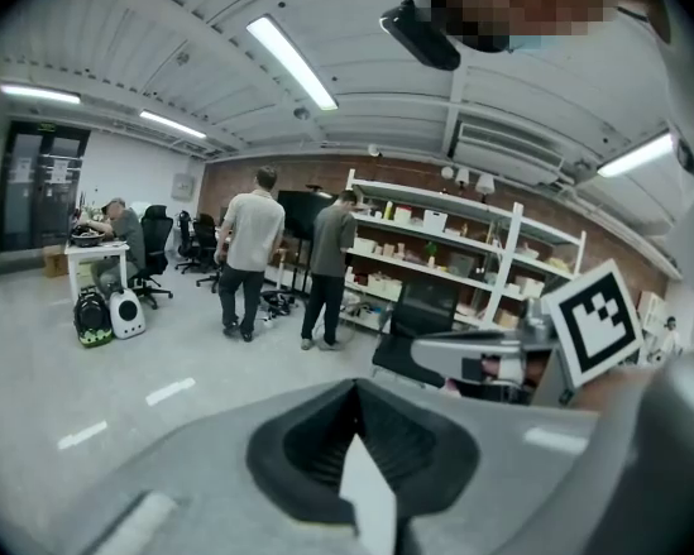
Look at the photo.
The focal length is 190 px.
### What's the depth of the spot at pixel x=378, y=274 in this frame? Answer in m. A rough figure will do. Digits only.
2.2

### Distance of the spot at pixel x=197, y=316 from the lens? Answer in m. A rough figure will do. Digits only.
1.6

### depth of the spot at pixel x=431, y=183
Answer in m. A rough figure will do. Digits only.
2.2

### Straight-line distance, the spot at pixel x=178, y=328 to the spot at pixel x=228, y=223? Answer in m. A rough figure will do. Digits only.
1.0

### How far back is the spot at pixel x=214, y=173 relative to the spot at pixel x=348, y=135, as seen by the camera? Answer in m. A rough figure will do. Digits only.
0.8

